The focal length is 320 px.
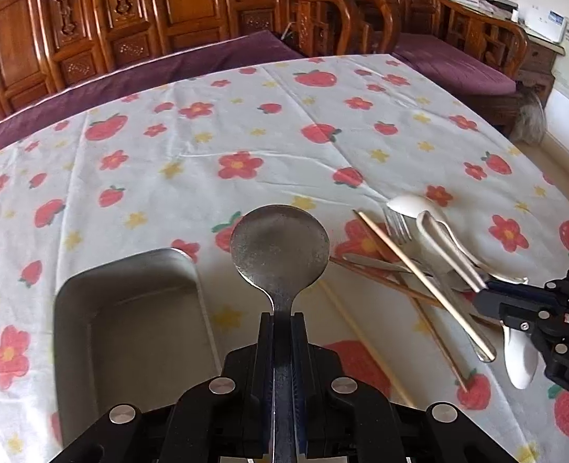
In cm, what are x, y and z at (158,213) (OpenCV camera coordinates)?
(-13.8, -2.0, 33.4)

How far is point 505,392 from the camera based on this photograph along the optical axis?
0.661 ft

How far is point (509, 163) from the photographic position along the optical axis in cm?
40.1

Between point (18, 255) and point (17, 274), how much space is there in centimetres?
3.2

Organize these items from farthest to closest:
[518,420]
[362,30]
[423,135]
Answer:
[362,30], [423,135], [518,420]

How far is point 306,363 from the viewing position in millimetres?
90

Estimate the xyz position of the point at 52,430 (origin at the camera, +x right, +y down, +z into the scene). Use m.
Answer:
(-0.197, 0.166, 0.179)

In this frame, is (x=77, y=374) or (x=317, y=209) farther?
(x=317, y=209)

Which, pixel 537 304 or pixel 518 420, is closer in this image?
pixel 537 304

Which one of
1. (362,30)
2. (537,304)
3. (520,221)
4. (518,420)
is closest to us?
(537,304)

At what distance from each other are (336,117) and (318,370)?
430 millimetres

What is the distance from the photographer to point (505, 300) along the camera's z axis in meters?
0.158

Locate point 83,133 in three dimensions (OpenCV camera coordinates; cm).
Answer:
(-34.8, -17.2, 46.2)

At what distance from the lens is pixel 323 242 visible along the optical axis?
0.141m

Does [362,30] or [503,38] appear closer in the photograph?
[362,30]

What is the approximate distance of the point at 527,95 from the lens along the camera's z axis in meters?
1.215

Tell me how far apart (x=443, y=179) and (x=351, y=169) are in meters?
0.120

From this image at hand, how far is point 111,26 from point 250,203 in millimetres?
1083

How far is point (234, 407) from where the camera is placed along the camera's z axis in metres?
0.074

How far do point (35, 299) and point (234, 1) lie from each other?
1.186m

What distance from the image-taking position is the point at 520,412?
187mm

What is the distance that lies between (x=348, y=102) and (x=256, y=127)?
0.540 ft

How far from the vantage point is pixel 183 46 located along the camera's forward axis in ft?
3.383
